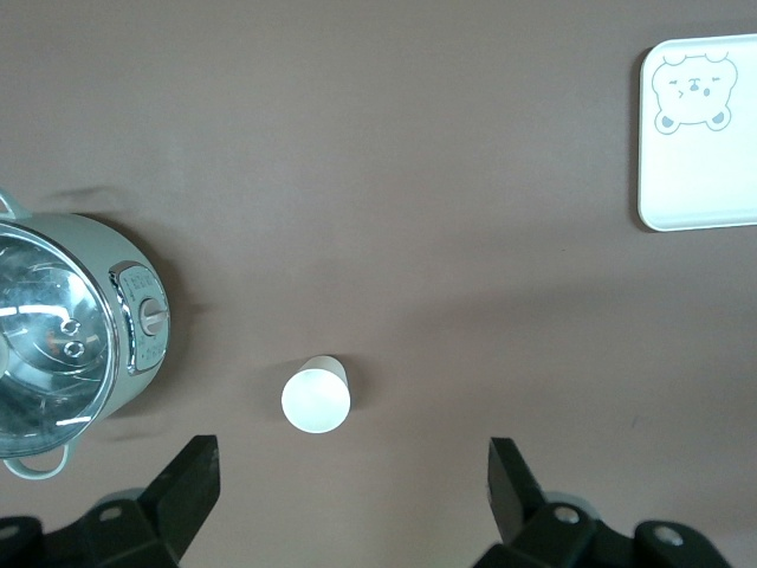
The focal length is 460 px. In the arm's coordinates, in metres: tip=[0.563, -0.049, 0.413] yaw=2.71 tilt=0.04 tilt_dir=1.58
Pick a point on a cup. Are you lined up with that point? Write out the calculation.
Cup: at (316, 395)
Where the gripper would land: (368, 296)
Error right in the image ≈ -0.059 m
Error up in the image ≈ -0.100 m
Image right, in the arm's axes = (cos(yaw), sin(yaw)) = (cos(2.71), sin(2.71)) = (-0.908, 0.418)
Image up, in the arm's axes = (-sin(yaw), cos(yaw)) = (-0.418, -0.908)
Move = error right · image right + error up · image up = -0.059 · (-0.908, 0.418) + (-0.100) · (-0.418, -0.908) = (0.095, 0.066) m
Goal = tip + move = (0.563, -0.049) + (0.095, 0.066) = (0.658, 0.017) m
Distance to move = √(0.095² + 0.066²) = 0.116 m
Lined up (within 0.02 m)? 0.116 ≥ 0.02, so no
